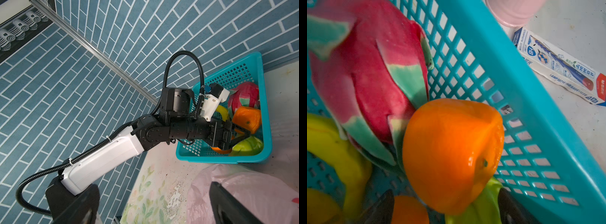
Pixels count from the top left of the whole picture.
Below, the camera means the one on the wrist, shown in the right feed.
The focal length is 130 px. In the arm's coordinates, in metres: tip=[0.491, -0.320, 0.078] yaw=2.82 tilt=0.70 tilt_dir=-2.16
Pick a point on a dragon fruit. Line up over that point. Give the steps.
Dragon fruit: pixel (363, 77)
Where the gripper would land: (433, 178)
Error right in the picture ~ -0.053 m
Error up in the picture ~ 0.069 m
Picture right, in the arm's axes = (cos(yaw), sin(yaw)) = (cos(2.82), sin(2.82)) = (-0.949, 0.316)
Picture up, in the arm's axes = (-sin(yaw), cos(yaw)) = (-0.316, -0.949)
Move = error right * picture right + error up * picture up = -0.053 * (-0.949, 0.316) + 0.069 * (-0.316, -0.949) = (0.028, -0.082) m
Target = tip + move = (0.491, -0.320) + (0.028, -0.082) = (0.519, -0.402) m
Distance to move = sqrt(0.028**2 + (-0.082)**2) = 0.087 m
Lined up already (within 0.02 m)? 0.087 >= 0.02, so no
